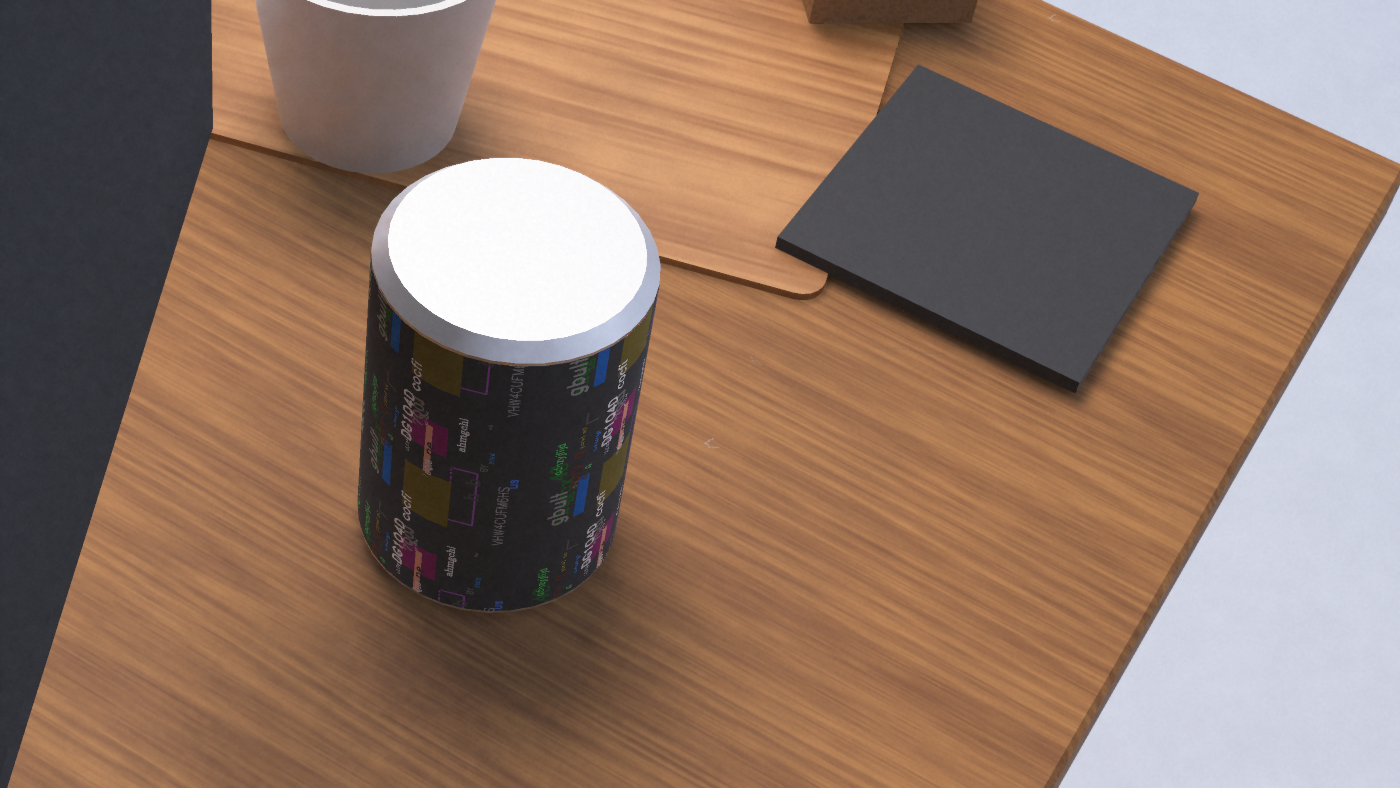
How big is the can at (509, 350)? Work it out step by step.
Physical size ≈ 12.6 cm
Edges: (496, 612), (520, 159)
Apparent size = √((520 − 496)² + (612 − 159)²) = 454 px
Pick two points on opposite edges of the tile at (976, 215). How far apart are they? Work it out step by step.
Physical size ≈ 10.8 cm
Edges: (846, 152), (1138, 293)
Apparent size = √((1138 − 846)² + (293 − 152)²) = 324 px
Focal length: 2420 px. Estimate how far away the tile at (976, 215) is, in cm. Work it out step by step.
Depth = focal length × physical size ÷ apparent size = 2420 × 10.8 ÷ 324 = 80.7 cm
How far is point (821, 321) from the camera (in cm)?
76.8
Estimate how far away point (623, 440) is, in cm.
64.6
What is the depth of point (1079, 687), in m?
0.684
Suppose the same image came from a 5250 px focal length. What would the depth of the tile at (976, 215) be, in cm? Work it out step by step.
Depth = focal length × physical size ÷ apparent size = 5250 × 10.8 ÷ 324 = 175.0 cm
